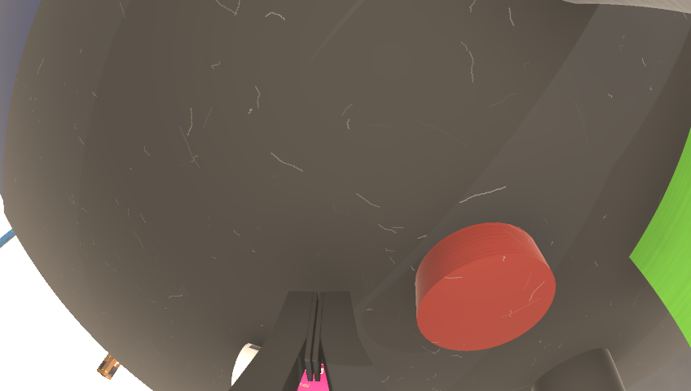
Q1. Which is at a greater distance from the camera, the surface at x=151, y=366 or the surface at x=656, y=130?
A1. The farther one is the surface at x=151, y=366.

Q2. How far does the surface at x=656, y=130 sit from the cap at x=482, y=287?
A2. 9.7 centimeters

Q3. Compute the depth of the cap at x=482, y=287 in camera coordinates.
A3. Around 8.2 centimeters.

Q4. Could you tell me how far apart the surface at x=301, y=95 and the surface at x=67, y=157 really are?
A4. The distance is about 16.1 centimeters.

